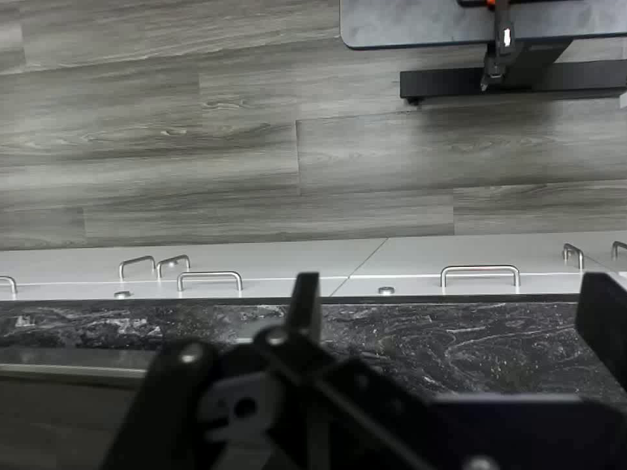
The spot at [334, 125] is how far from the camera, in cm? 140.5 centimeters
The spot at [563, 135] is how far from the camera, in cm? 122.9 centimeters
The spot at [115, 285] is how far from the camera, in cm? 77.7 centimeters
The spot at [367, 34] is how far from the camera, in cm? 74.9 centimeters
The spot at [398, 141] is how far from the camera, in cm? 135.4 centimeters
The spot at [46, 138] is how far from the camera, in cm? 169.0 centimeters
